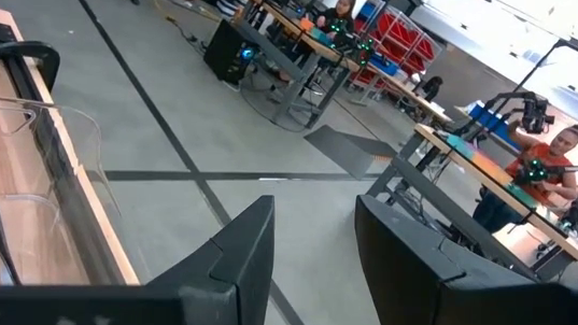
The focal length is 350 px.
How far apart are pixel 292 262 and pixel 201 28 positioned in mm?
3468

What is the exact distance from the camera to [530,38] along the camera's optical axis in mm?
4555

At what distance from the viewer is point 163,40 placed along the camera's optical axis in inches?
132.89

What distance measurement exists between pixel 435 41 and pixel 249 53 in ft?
10.92

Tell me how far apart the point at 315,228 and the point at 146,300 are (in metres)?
2.29

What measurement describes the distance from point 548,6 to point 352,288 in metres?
4.64

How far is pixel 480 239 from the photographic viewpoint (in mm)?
2182

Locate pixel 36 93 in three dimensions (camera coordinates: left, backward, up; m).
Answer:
(0.343, -0.467, 0.094)

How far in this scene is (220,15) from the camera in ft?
17.07

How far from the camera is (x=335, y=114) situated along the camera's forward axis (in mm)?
4592

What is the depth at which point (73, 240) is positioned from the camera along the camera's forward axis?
347 millimetres

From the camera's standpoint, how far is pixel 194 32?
401.1 cm

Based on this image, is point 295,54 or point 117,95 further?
point 295,54

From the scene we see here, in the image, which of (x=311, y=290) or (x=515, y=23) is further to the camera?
(x=515, y=23)

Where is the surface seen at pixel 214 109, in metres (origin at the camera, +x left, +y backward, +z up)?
(0.602, -2.828, 0.434)

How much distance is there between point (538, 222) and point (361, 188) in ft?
4.60

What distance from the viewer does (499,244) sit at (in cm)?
215.9

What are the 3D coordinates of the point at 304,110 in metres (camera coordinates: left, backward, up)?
(-0.153, -3.561, 0.535)

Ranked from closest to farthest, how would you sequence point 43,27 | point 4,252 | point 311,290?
point 4,252 → point 311,290 → point 43,27

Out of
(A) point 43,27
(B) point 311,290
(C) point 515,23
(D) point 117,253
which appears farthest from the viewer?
(C) point 515,23

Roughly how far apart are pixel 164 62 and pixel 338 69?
1.69 meters

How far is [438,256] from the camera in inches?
2.64

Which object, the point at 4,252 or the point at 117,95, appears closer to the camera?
the point at 4,252
